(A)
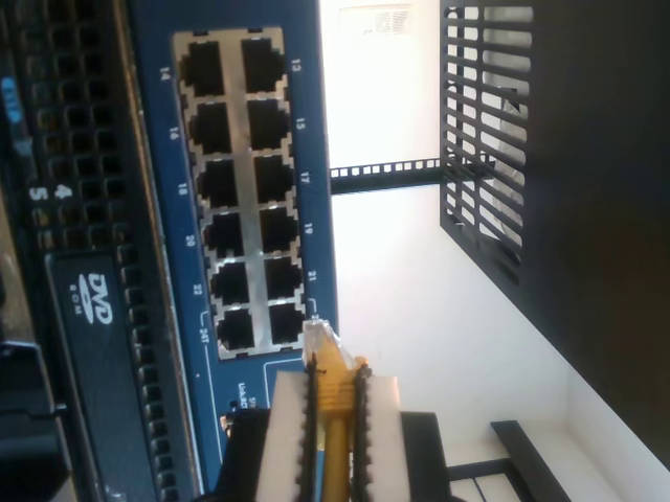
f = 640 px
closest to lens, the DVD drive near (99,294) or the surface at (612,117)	The DVD drive near (99,294)
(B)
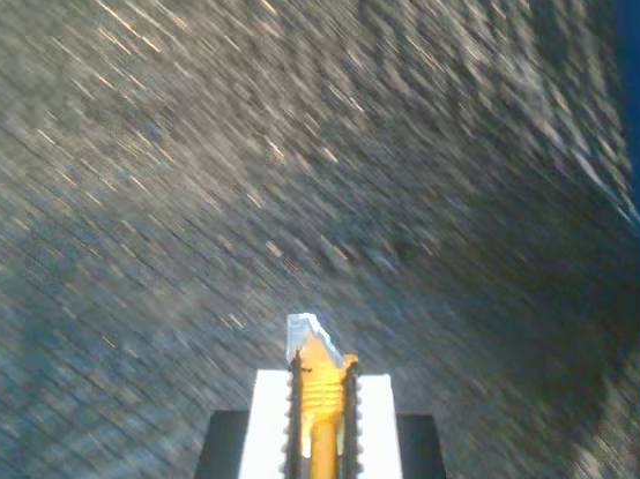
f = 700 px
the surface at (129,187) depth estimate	0.320 m
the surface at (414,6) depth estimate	0.358 m
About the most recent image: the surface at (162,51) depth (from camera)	0.331 m
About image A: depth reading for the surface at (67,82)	0.135 m
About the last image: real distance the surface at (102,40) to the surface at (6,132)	0.059 m
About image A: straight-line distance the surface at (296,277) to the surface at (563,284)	0.239 m
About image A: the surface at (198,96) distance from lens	0.150 m
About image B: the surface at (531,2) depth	0.374 m
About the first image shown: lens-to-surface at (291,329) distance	0.176 m
